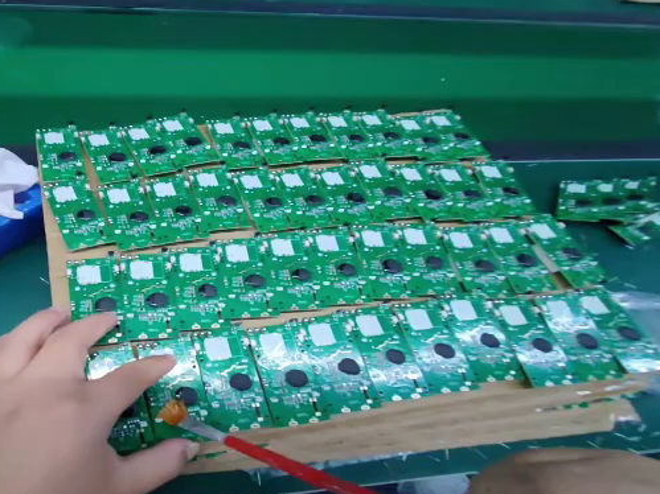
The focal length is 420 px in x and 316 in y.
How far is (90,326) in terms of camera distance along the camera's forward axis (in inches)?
6.95

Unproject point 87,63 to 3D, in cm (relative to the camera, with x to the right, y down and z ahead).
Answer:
(-46.8, -49.6, 76.1)

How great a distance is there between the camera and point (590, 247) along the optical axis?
0.536m

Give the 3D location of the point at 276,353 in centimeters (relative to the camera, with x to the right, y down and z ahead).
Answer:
(-2.8, 7.9, 23.6)

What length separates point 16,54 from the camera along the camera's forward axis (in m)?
0.647

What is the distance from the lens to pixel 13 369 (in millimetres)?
140

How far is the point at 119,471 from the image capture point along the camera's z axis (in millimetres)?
144

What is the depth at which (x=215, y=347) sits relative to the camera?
0.728 ft

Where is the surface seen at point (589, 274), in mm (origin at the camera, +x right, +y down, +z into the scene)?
(161, 28, 367)

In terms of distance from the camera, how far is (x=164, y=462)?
165 millimetres

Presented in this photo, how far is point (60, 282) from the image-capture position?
0.208m

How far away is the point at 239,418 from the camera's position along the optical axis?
0.206 m
